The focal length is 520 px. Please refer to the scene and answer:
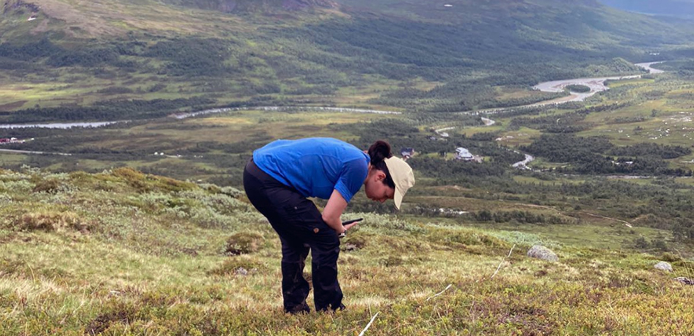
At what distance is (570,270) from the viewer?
1983 centimetres

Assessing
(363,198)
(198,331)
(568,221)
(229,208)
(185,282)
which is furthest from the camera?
(363,198)

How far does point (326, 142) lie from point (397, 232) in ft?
75.7

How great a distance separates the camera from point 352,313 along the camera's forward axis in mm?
8242

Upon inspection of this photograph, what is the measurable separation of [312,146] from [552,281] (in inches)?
433

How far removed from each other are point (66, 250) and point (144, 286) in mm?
5709

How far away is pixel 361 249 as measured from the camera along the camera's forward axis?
22.8 metres

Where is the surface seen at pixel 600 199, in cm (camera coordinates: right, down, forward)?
(3840, 477, 7912)

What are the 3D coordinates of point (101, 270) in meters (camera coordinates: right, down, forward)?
(-6.51, 2.72, 13.85)

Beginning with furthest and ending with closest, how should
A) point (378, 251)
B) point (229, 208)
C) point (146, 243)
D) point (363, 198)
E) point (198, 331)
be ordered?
point (363, 198) > point (229, 208) > point (378, 251) > point (146, 243) > point (198, 331)

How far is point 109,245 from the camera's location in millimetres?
16812

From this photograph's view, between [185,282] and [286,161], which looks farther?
[185,282]

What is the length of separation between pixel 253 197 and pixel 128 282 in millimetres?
5661

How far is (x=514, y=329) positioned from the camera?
757cm

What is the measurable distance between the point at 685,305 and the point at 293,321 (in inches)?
273

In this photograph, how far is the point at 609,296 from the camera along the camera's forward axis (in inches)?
383

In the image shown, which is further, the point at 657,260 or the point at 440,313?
the point at 657,260

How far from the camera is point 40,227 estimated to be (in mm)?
17281

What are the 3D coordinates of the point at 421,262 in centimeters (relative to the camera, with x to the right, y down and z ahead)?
(291, 369, 2039)

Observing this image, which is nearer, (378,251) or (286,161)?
(286,161)

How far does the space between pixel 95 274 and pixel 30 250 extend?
2.42 m

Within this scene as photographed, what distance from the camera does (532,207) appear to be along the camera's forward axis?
66.1 m

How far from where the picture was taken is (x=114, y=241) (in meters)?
18.0
